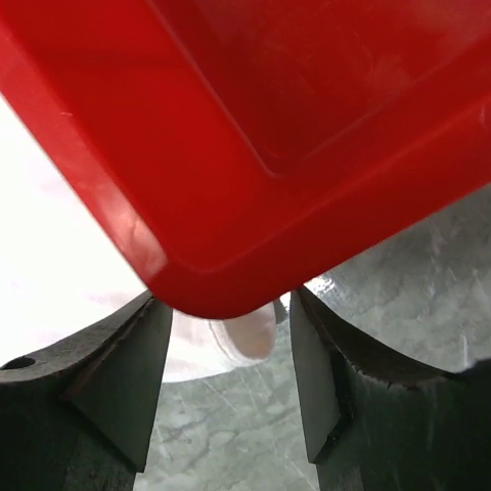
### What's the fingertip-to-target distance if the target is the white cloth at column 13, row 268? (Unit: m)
0.143

